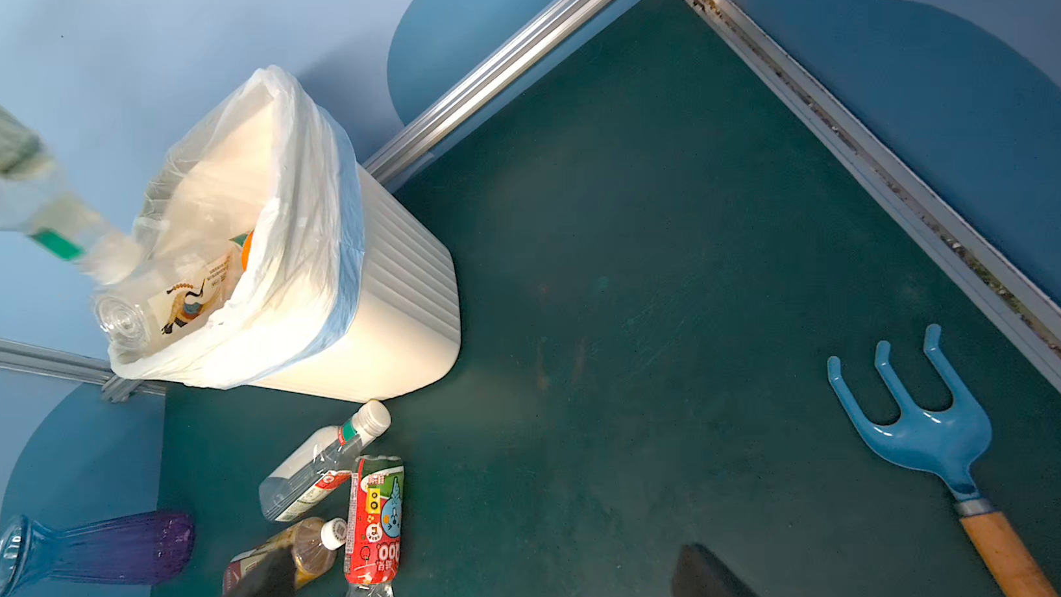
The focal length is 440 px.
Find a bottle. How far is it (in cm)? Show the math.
Pixel: (315, 469)
Edges: (265, 517), (384, 406)
Size in pixels = √((384 - 265)² + (517 - 406)²) = 163 px
Physical size ≈ 21.7 cm
Distance = focal length × physical size / size in pixels = 440 × 21.7 / 163 = 58.6 cm
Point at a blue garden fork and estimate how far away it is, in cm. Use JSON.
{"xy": [934, 442], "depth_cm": 30.9}
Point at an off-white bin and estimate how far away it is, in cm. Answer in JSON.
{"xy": [398, 347], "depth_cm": 45.8}
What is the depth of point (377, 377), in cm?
50.4
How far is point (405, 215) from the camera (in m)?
0.51
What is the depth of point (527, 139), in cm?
60.1
